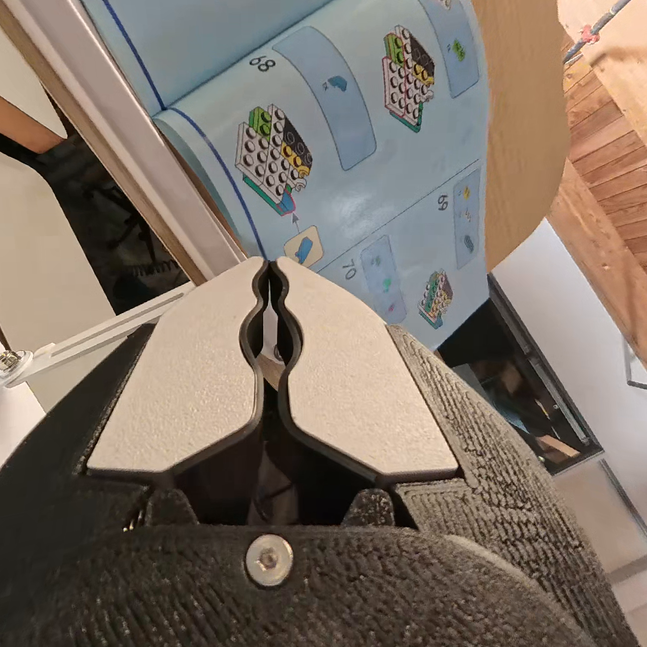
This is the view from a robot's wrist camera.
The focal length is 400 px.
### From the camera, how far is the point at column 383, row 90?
0.143 m

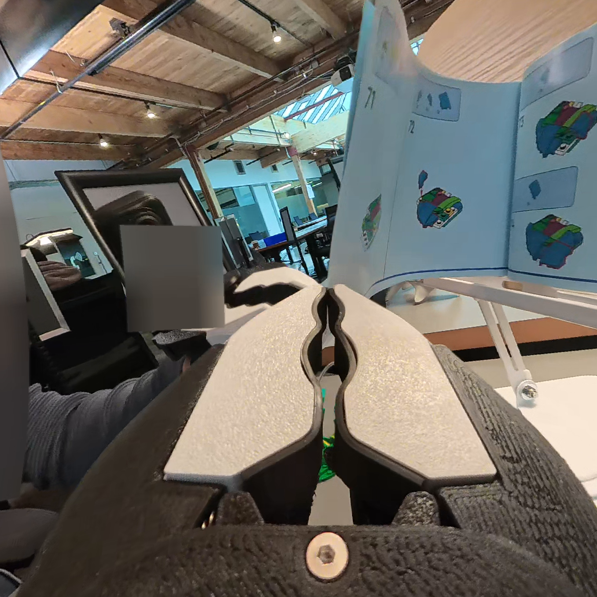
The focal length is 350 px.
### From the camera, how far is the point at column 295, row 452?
0.068 m

